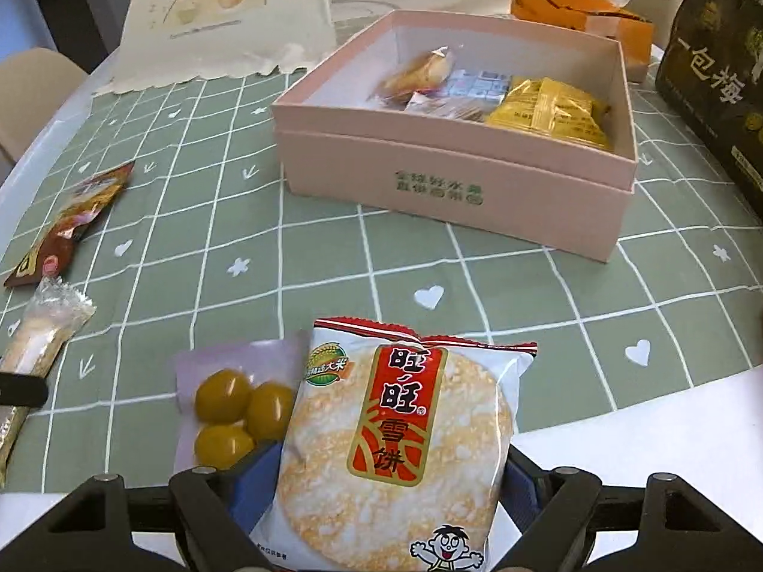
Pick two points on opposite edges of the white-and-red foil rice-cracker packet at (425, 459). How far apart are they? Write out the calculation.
Physical size ≈ 6.4 cm
Opposite edges: (288, 429), (501, 476)
Size in the image = √((501 − 288)² + (476 − 429)²) = 218 px
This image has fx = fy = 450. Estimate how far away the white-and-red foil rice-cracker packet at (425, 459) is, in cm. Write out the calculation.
Distance = focal length × physical size / size in the image = 450 × 6.4 / 218 = 13.2 cm
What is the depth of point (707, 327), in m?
0.192
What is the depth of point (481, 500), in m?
0.114
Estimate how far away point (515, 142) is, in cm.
18.7
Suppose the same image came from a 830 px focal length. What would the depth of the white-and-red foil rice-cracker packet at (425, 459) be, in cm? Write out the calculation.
Distance = focal length × physical size / size in the image = 830 × 6.4 / 218 = 24.4 cm
